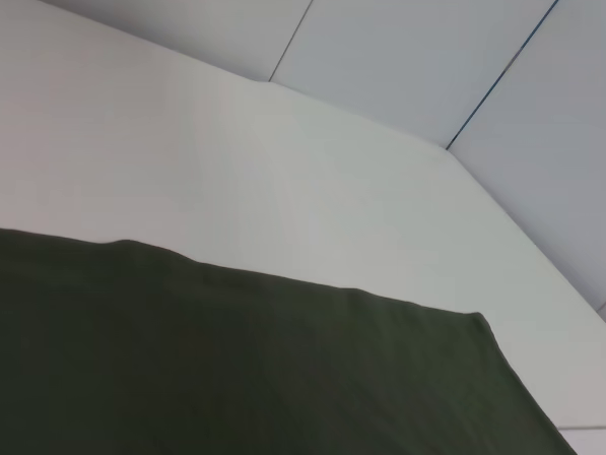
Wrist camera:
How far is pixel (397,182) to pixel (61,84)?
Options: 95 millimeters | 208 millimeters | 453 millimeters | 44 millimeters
453 millimeters
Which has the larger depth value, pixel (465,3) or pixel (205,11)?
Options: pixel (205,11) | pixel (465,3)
pixel (465,3)
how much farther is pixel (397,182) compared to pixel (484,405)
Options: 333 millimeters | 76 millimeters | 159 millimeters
333 millimeters
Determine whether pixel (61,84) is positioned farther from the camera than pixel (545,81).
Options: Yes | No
No
